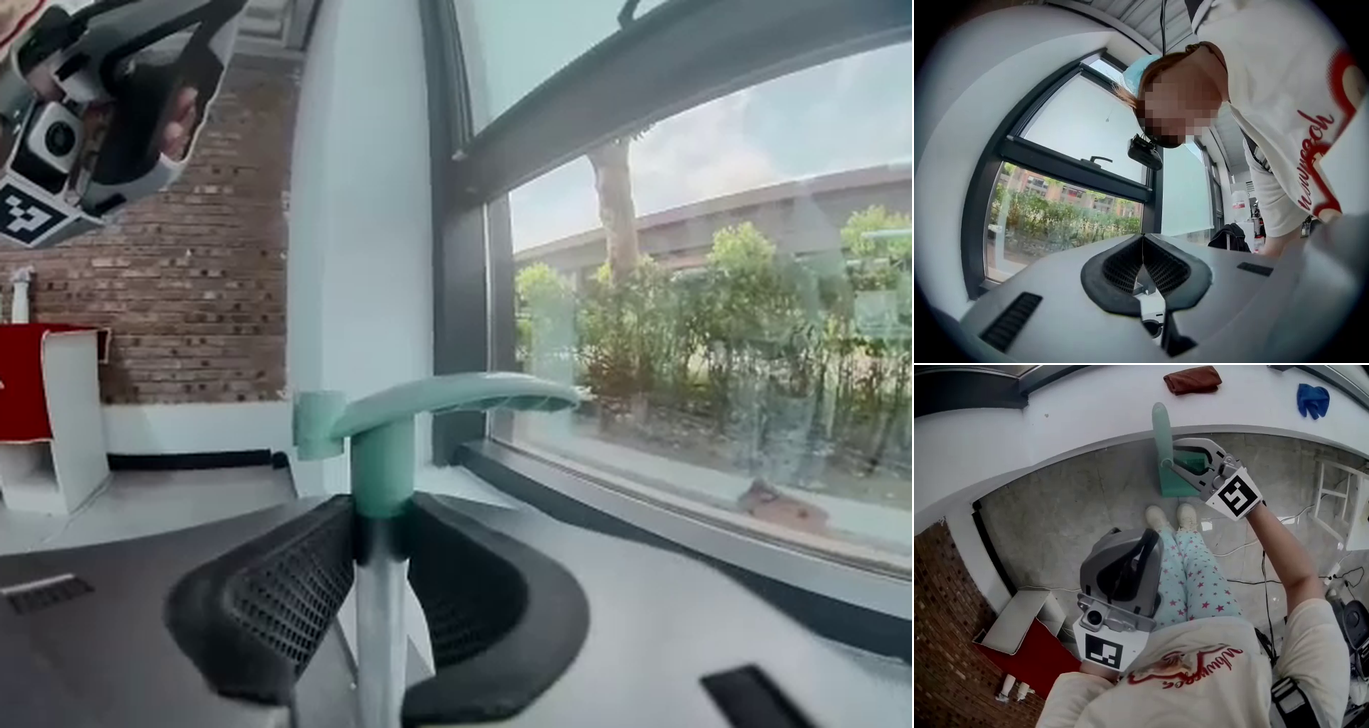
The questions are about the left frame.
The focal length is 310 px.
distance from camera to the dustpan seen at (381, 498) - 99 mm
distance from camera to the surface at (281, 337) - 1445 mm
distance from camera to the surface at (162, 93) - 72 mm
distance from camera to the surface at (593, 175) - 480 mm
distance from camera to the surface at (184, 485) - 1015 mm
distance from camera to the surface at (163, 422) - 1092 mm
